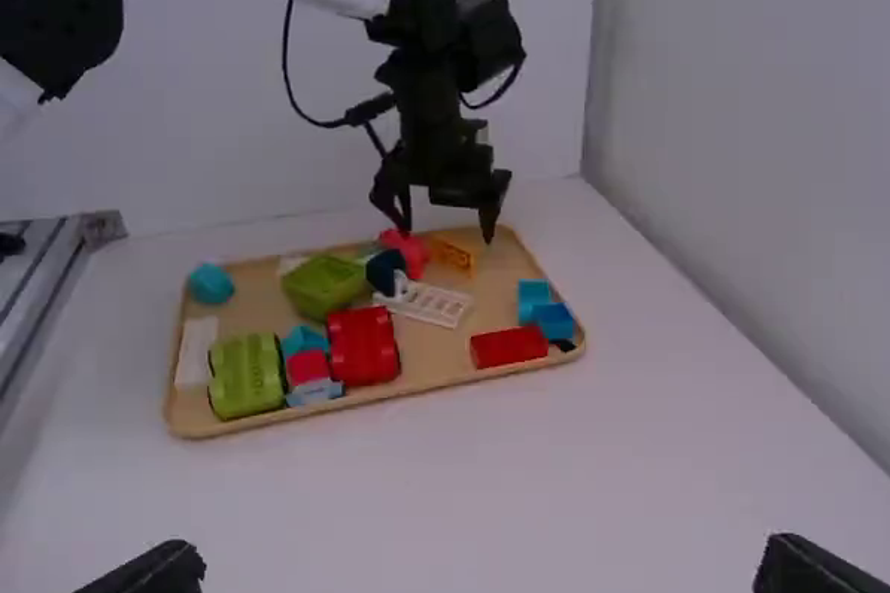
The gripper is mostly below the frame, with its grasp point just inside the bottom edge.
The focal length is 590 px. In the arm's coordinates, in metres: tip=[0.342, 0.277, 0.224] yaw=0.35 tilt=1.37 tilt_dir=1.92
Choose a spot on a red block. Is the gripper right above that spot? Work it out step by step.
Red block: pixel (512, 346)
Spot straight below the gripper: below the picture
Gap right in the picture ~ 0.024 m
Gap up in the picture ~ 0.368 m
Picture right, in the arm's axes = (cos(yaw), sin(yaw)) = (cos(0.35), sin(0.35)) = (0.939, 0.343)
Picture up, in the arm's axes = (-sin(yaw), cos(yaw)) = (-0.343, 0.939)
Move = gap right * picture right + gap up * picture up = 0.024 * (0.939, 0.343) + 0.368 * (-0.343, 0.939) = (-0.104, 0.354) m
Goal = tip + move = (0.342, 0.277) + (-0.104, 0.354) = (0.238, 0.631) m
Length of the move = sqrt((-0.104)**2 + 0.354**2) = 0.369 m
Lined up (within 0.02 m)? 0.369 >= 0.02, so no
